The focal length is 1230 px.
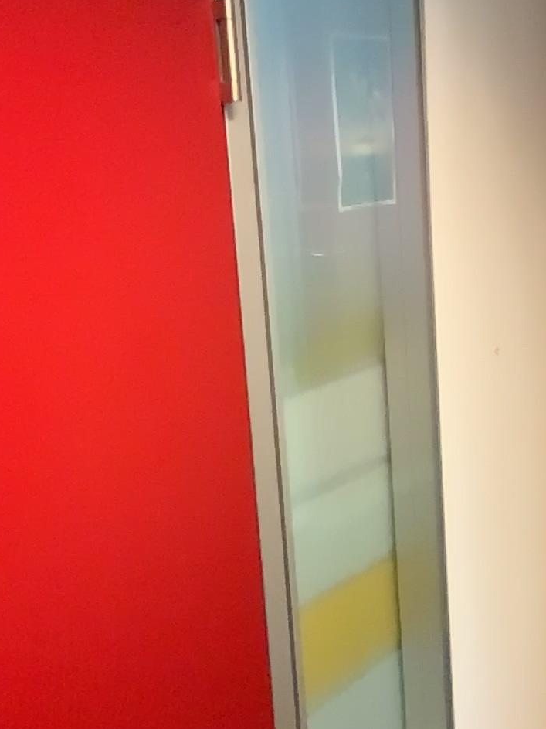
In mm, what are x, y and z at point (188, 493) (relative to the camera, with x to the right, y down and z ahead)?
(-106, 162, 1541)

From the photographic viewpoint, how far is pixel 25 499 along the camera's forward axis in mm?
1324

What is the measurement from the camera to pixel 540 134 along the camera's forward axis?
2.34 metres

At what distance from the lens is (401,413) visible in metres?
2.11

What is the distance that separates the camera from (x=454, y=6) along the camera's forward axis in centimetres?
205

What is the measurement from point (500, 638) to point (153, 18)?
1.36 metres

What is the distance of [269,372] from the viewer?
1.77 meters

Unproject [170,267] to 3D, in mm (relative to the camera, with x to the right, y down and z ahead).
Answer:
(-122, -115, 1495)

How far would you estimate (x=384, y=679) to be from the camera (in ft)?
7.04

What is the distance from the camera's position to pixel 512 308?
2.25 meters

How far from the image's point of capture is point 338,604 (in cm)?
208

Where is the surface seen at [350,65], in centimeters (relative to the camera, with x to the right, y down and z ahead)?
(12, -47, 196)

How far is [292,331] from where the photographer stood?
1.90 m
